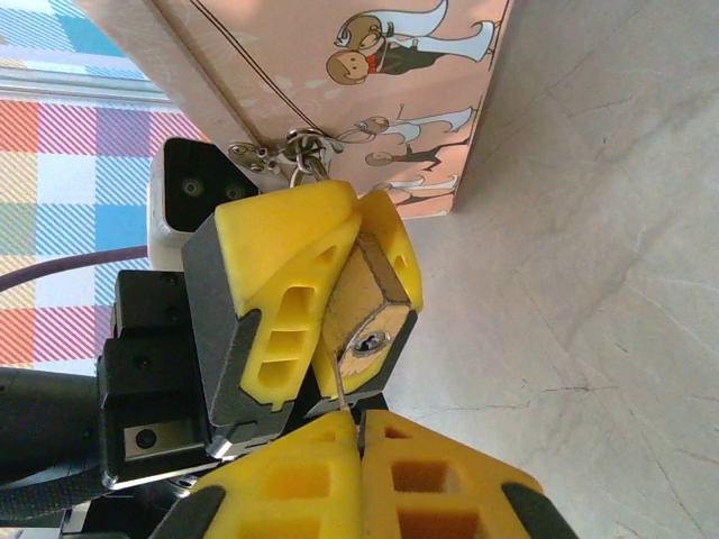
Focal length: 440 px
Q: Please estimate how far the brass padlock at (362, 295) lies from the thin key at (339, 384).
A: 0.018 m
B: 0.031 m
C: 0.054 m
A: B
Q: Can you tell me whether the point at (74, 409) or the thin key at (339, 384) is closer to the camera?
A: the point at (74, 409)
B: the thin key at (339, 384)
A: B
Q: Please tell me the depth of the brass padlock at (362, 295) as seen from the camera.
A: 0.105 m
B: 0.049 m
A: A
